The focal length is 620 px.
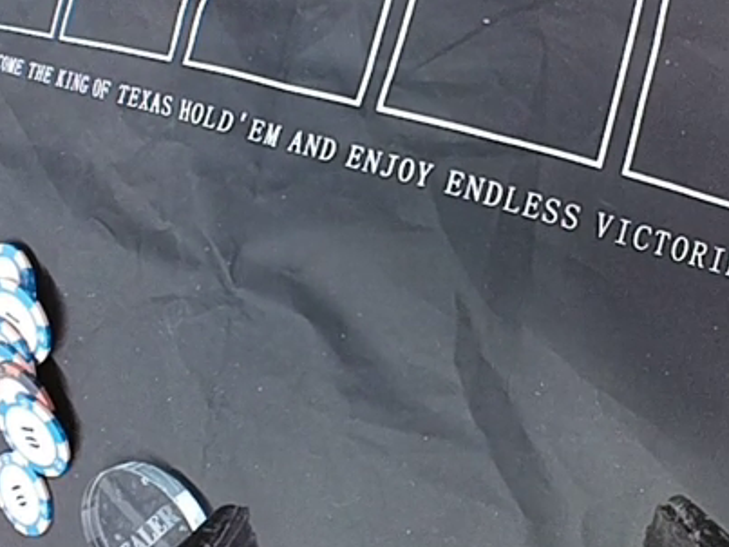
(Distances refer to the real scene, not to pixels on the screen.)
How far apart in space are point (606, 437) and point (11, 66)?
284 mm

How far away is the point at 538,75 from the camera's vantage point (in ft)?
0.557

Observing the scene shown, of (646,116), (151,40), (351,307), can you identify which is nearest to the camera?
(646,116)

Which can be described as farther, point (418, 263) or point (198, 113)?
point (198, 113)

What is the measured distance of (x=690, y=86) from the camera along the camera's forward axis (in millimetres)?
155

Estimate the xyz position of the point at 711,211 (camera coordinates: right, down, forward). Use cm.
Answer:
(9.8, -1.7, 15.5)

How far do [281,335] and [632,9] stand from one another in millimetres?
149

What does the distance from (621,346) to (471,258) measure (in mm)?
51

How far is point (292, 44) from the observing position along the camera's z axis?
0.195 meters

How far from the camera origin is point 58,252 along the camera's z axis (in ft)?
0.757

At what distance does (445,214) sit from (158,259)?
104 mm

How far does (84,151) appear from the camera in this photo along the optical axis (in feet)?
0.741

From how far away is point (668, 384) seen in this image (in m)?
0.160

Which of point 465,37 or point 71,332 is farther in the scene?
point 71,332

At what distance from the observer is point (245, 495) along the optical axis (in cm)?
20.5

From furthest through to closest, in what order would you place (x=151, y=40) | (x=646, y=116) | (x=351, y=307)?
(x=151, y=40)
(x=351, y=307)
(x=646, y=116)

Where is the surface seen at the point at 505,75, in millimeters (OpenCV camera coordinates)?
(41, -59, 173)

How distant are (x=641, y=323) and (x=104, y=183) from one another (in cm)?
19.4

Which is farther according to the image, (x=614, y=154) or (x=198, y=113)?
(x=198, y=113)

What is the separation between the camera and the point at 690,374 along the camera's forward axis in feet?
0.518

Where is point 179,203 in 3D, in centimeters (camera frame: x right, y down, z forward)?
(-6.5, -2.3, 21.0)

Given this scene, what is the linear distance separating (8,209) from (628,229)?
247 mm

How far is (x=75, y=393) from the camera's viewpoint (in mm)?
231
